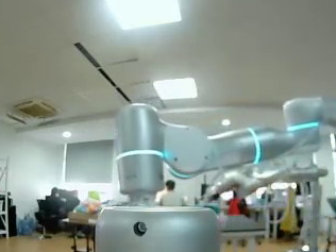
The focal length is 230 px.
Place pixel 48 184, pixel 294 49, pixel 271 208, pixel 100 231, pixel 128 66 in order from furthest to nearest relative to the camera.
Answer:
pixel 48 184
pixel 271 208
pixel 128 66
pixel 294 49
pixel 100 231

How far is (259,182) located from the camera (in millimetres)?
1557

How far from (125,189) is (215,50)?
249.2 centimetres

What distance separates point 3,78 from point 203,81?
2.981 metres

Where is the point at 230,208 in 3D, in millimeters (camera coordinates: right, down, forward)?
(1163, 1490, 3834)

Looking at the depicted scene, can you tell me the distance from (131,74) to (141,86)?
14.99 inches

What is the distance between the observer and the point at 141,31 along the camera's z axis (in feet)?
7.390

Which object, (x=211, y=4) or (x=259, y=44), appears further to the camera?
(x=259, y=44)

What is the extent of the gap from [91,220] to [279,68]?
2.999 meters

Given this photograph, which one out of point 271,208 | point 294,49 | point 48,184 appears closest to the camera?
point 294,49

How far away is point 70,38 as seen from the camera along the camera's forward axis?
2.220 metres

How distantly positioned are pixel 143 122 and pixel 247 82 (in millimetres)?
3152

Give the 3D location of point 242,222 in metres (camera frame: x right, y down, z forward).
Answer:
(0.647, 0.795, 1.707)

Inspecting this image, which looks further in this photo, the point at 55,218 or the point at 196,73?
the point at 55,218

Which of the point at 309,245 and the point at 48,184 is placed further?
the point at 48,184

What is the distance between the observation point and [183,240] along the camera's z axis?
2.68 inches

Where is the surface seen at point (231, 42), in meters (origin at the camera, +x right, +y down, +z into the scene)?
(0.715, -0.992, 2.410)

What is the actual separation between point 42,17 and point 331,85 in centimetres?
402.8

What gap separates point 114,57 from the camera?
269.4 cm

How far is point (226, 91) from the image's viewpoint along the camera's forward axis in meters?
3.635

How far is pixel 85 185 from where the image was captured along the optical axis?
203.27 inches

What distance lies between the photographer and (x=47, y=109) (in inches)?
152.99

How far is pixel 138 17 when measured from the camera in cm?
195.9
